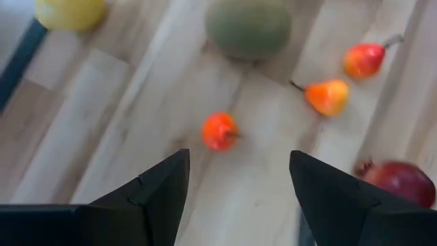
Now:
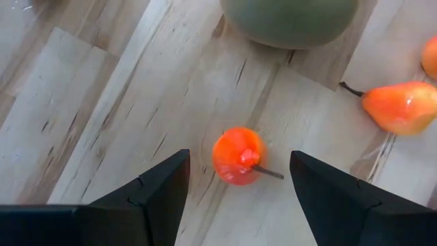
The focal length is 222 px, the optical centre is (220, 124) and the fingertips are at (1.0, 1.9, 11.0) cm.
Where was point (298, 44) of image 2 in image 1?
[256, 55]
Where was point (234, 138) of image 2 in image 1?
[216, 119]
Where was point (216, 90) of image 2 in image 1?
[205, 89]
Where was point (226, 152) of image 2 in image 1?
[211, 128]
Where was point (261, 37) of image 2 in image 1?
[232, 53]
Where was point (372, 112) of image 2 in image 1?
[312, 101]
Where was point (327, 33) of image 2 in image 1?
[275, 46]
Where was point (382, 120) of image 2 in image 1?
[318, 106]
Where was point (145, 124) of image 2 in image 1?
[156, 112]
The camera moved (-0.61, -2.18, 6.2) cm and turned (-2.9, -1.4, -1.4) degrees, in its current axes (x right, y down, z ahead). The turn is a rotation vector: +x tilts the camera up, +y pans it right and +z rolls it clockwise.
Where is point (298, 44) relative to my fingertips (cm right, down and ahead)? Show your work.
In image 1: (256, 55)
Lens distortion: small
Without the rotation = (256, 55) rotated by (2.9, 1.4, 1.4) degrees = (264, 43)
Shift in x = 264 − 298 = -34 px
Pixels from centre = 264 − 220 = 44 px
Depth = (focal length × move right − pixels from centre × move ahead) ÷ shift = (222 × (-0.61) − 44 × 6.2) ÷ (-34) = (-135.42 − 272.8) ÷ (-34) = -408.22 ÷ (-34) = 12.0 cm
Right of the camera = (x − centre x) × depth ÷ focal length = (298 − 220) × 12.0 ÷ 222 = 4.2 cm
Down from the camera = (y − centre y) × depth ÷ focal length = (44 − 124) × 12.0 ÷ 222 = -4.3 cm
Offset = (right, down, depth) − fingertips = (4.2, -4.3, 12.0) − (1.0, 1.9, 11.0) = (3.2, -6.2, 1.0) cm
If I closed now, would that point be between the fingertips? no
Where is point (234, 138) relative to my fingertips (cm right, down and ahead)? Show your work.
In image 1: (216, 119)
Lens distortion: small
Without the rotation = (216, 119) rotated by (2.9, 1.4, 1.4) degrees = (222, 108)
Shift in y = 108 − 138 = -30 px
Pixels from centre = 108 − 124 = -16 px
Depth = (focal length × move down − pixels from centre × move ahead) ÷ shift = (222 × (-2.18) − (-16) × 6.2) ÷ (-30) = (-483.96 − (-99.2)) ÷ (-30) = -384.76 ÷ (-30) = 12.8 cm
Right of the camera = (x − centre x) × depth ÷ focal length = (234 − 220) × 12.8 ÷ 222 = 0.8 cm
Down from the camera = (y − centre y) × depth ÷ focal length = (138 − 124) × 12.8 ÷ 222 = 0.8 cm
Offset = (right, down, depth) − fingertips = (0.8, 0.8, 12.8) − (1.0, 1.9, 11.0) = (-0.2, -1.1, 1.8) cm
If I closed now, would that point be between the fingertips? no
